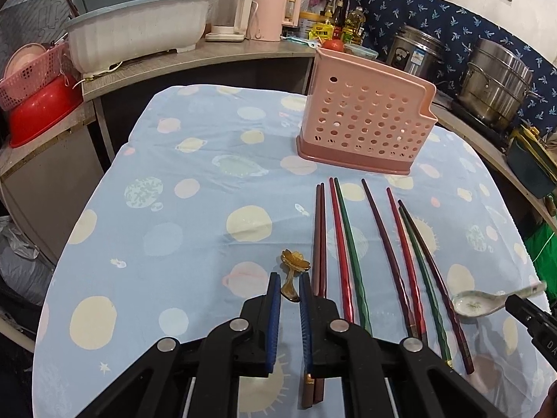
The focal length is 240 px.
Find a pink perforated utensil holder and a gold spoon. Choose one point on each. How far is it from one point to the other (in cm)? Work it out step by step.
Pink perforated utensil holder: at (369, 118), depth ≈ 26.9 cm
Gold spoon: at (294, 261), depth ≈ 20.9 cm
Difference across the image ≈ 19.0 cm
Depth difference = 26.9 - 20.9 = 6.0 cm
Total distance = √(difference across the image² + depth difference²) = √(19.0² + 6.0²) = 19.9 cm
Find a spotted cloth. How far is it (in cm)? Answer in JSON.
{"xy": [184, 230], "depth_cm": 21.9}
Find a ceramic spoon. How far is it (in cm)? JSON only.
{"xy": [468, 303], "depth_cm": 20.3}
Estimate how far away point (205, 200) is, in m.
0.247
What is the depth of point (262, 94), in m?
0.423
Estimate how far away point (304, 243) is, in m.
0.234
